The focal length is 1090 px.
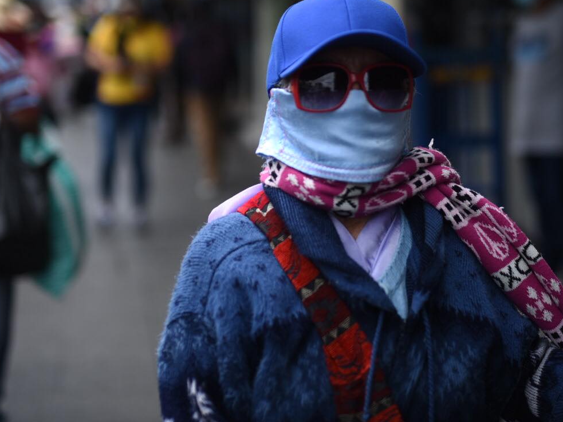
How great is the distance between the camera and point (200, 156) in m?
15.1

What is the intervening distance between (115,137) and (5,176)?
506cm

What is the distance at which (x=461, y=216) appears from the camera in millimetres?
2015

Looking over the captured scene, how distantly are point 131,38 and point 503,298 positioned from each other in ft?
28.2

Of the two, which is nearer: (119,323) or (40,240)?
(40,240)

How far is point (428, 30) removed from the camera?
7923 mm

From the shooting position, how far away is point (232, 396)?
1850 mm

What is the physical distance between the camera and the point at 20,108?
481cm

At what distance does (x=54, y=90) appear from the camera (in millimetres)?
21141

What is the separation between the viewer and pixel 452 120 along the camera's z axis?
748 centimetres

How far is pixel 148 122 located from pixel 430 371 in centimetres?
805

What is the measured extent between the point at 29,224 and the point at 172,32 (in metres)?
13.7

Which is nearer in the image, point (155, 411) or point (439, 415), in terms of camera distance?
point (439, 415)

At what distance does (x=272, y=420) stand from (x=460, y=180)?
60cm

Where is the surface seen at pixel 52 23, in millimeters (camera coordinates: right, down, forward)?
(-4943, -4053, 23582)

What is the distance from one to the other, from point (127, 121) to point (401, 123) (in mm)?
7818

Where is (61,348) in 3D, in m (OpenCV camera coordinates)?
(-1.22, 0.77, 6.13)

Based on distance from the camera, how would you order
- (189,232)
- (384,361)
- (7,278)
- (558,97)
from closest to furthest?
(384,361) → (7,278) → (558,97) → (189,232)

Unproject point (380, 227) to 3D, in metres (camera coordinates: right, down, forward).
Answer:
(0.18, 0.03, 1.99)

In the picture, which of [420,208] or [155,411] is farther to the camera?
[155,411]

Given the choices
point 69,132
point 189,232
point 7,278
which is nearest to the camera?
point 7,278

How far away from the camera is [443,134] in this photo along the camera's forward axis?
7.40 m

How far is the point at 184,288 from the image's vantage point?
1929mm
